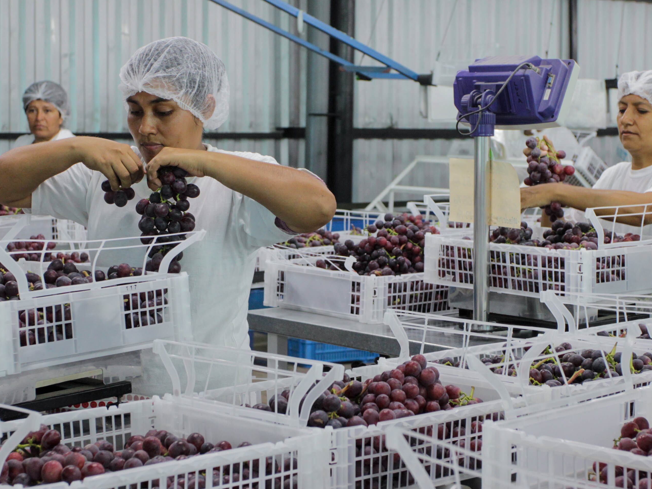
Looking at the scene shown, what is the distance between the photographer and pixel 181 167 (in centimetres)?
199

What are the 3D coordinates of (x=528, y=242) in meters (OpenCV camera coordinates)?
(0.56, -0.01, 2.74)

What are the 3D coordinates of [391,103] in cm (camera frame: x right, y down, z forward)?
(53, -115, 801)

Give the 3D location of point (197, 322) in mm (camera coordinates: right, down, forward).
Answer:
(-292, 178, 2227)

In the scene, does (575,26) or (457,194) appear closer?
(457,194)

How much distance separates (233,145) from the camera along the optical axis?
24.7ft

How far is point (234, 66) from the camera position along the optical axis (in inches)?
292

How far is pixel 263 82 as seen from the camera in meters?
7.60

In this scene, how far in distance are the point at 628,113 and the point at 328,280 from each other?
1.30 meters

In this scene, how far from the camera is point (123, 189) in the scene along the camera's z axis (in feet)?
6.77

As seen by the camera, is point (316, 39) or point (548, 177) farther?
point (316, 39)

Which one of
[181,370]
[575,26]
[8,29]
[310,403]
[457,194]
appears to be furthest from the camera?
[575,26]

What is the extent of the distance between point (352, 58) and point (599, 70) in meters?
2.65

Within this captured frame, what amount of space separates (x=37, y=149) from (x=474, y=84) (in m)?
1.09

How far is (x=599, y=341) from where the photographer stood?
196 centimetres

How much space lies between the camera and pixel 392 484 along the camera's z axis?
1.50 m

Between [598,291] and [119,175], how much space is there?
52.0 inches

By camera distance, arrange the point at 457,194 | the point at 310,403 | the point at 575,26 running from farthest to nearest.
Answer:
the point at 575,26
the point at 457,194
the point at 310,403

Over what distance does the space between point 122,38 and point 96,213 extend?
16.2ft

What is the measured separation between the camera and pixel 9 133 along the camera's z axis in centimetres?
659

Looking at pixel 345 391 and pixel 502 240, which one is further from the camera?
pixel 502 240

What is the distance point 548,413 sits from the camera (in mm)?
1445

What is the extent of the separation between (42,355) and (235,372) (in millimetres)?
470
